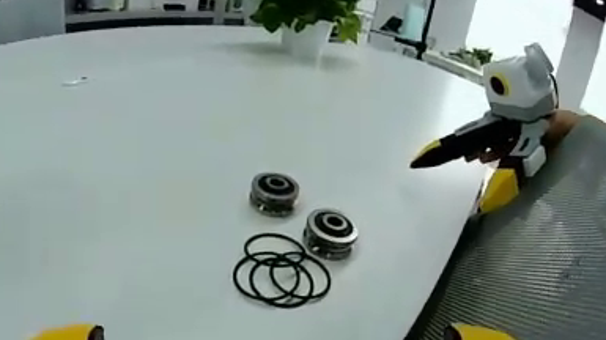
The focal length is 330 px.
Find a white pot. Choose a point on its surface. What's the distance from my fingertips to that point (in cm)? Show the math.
Where the fingertips would meet: pixel (297, 334), depth ~ 11.6 cm
White pot: pixel (306, 43), depth ~ 91.6 cm
Forward = object depth - fingertip depth = 91.6 - 11.6 = 80.0 cm
Right of the fingertips ~ 4.9 cm
Down from the fingertips ~ -45.5 cm
Total distance = sqrt(forward**2 + right**2 + down**2) = sqrt(80.0**2 + 4.9**2 + (-45.5)**2) = 92.2 cm
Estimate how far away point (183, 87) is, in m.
0.520
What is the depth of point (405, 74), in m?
1.137
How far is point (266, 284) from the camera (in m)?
0.216
